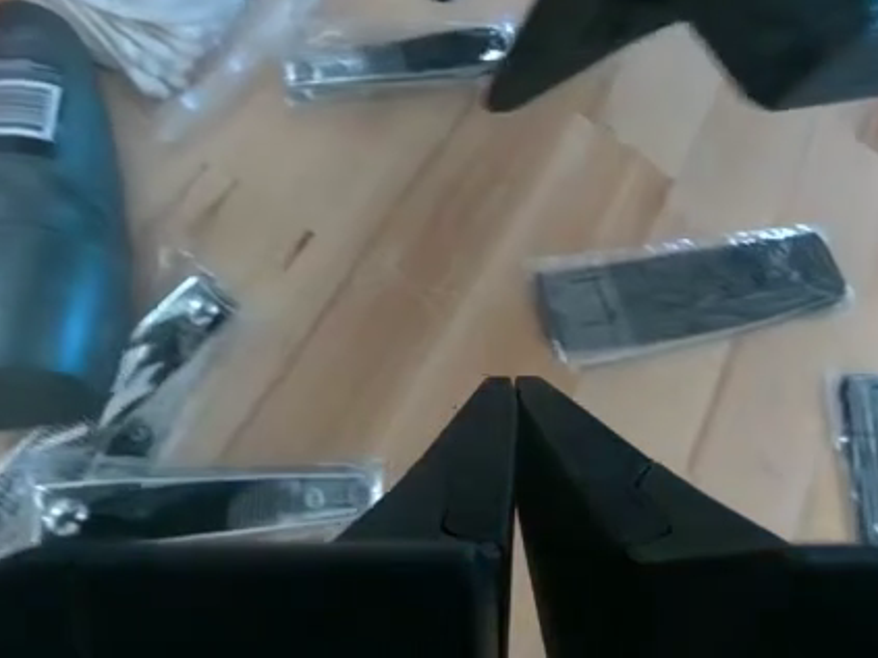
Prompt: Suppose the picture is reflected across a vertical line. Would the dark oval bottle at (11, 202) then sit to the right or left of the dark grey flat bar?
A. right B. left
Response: A.

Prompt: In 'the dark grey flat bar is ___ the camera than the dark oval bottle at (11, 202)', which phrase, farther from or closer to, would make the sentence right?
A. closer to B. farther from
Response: B.

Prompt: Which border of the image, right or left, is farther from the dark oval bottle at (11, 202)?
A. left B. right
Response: B.

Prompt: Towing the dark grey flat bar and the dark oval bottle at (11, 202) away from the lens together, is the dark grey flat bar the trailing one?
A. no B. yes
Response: A.

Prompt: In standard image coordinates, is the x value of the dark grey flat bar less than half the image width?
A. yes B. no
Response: B.

